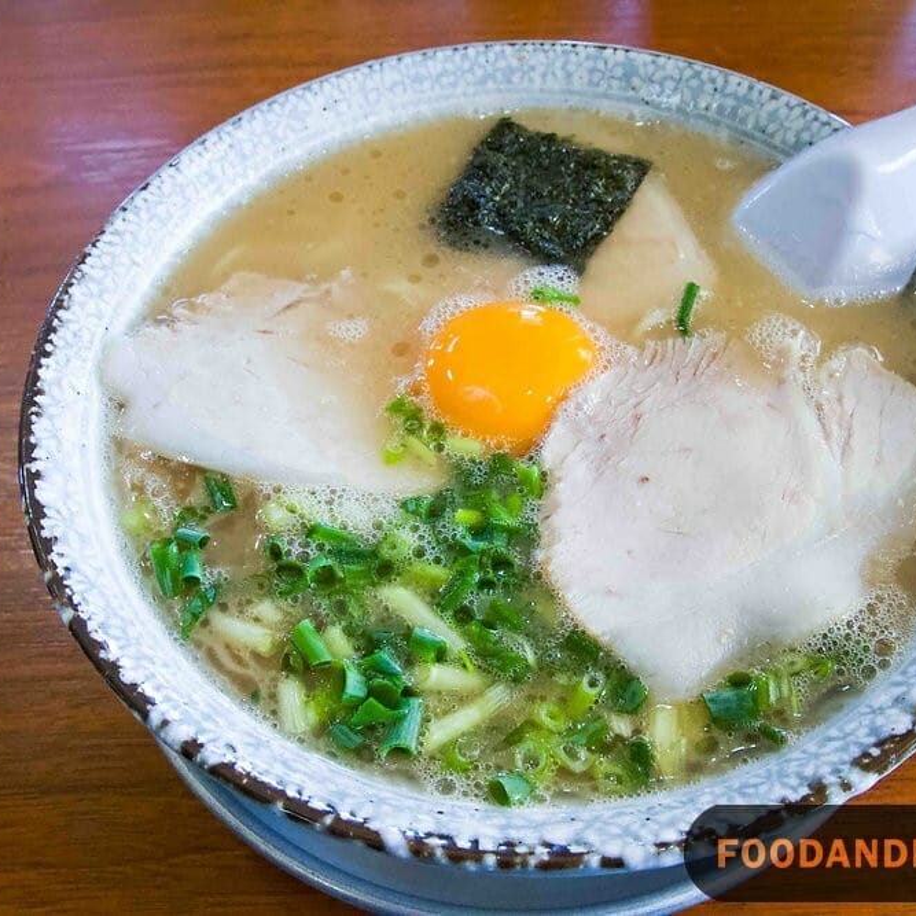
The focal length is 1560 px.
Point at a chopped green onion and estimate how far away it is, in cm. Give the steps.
Pixel: (466, 717)
Endpoints: (426, 743), (510, 690)
Size in the image = √((510 − 426)² + (743 − 690)²) = 99 px
Real size ≈ 2.0 cm
Depth = focal length × real size ÷ size in the image = 1560 × 2.0 ÷ 99 = 31.5 cm
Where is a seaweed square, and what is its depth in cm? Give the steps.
Pixel: (539, 195)
Endpoints: (440, 206), (637, 187)
Size in the image = √((637 − 440)² + (206 − 187)²) = 198 px
Real size ≈ 5.1 cm
Depth = focal length × real size ÷ size in the image = 1560 × 5.1 ÷ 198 = 40.2 cm
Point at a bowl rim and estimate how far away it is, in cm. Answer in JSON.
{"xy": [412, 839], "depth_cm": 26.9}
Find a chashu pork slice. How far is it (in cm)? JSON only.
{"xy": [728, 501], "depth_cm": 33.8}
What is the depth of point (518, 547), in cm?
33.6
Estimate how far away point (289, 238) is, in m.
0.395
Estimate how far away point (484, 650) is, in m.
0.319
